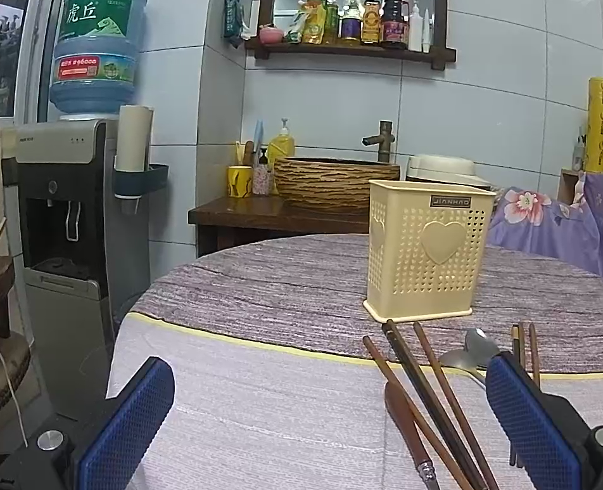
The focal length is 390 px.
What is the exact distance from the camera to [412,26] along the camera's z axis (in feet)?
3.874

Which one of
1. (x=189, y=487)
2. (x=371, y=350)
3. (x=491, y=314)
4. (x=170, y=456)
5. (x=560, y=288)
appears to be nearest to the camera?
(x=189, y=487)

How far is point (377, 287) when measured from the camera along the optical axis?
0.435 meters

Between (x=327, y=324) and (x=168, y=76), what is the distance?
3.123 ft

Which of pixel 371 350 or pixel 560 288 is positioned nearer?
pixel 371 350

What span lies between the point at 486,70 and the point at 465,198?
116.6 centimetres

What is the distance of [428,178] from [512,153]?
651mm

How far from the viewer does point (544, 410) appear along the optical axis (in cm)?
7.2

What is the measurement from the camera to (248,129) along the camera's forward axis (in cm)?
144.3

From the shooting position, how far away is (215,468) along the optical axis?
21.4 cm

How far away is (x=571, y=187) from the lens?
4.044 feet

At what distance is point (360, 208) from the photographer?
3.467ft

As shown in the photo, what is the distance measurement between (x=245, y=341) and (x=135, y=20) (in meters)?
0.987

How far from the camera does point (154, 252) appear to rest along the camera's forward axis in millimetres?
1178

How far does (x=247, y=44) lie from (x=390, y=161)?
2.299ft

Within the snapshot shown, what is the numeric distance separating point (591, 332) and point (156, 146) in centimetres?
115.0

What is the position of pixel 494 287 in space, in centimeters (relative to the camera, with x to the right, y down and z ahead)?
(29.3, 6.5, 54.0)

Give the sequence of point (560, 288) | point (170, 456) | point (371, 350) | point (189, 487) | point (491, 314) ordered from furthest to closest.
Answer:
point (560, 288) > point (491, 314) > point (371, 350) > point (170, 456) > point (189, 487)

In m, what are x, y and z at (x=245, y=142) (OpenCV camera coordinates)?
(-0.211, -0.380, 1.401)

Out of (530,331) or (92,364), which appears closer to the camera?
(530,331)

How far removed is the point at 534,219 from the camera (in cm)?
89.4

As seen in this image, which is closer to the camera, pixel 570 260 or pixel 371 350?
pixel 371 350

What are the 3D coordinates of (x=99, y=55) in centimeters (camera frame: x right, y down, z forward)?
(-54.0, -49.3, 83.4)
